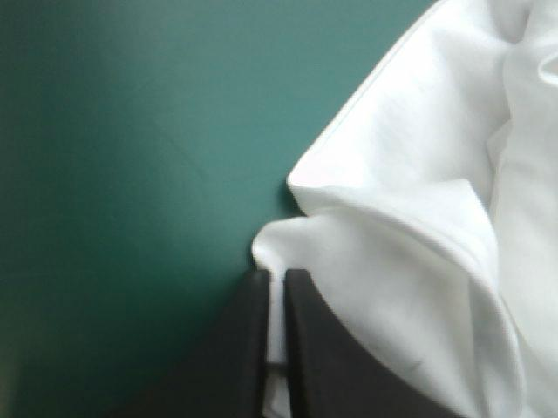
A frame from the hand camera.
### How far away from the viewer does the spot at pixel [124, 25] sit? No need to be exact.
13 cm

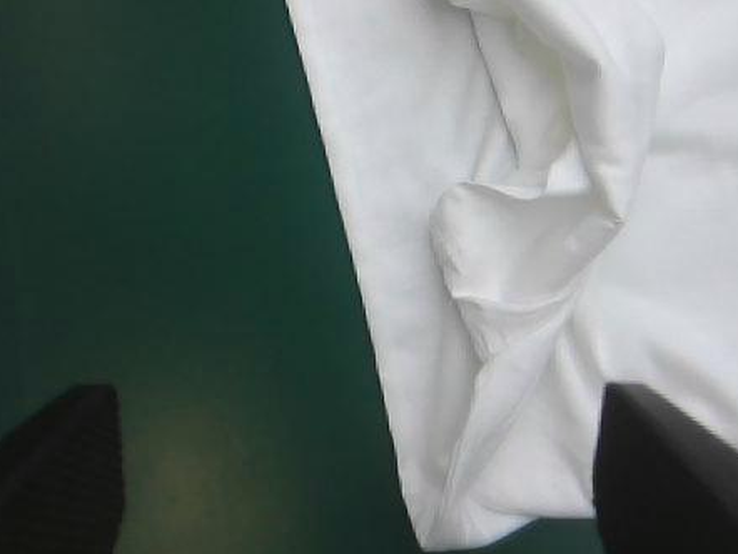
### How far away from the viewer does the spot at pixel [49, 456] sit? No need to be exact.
10 cm

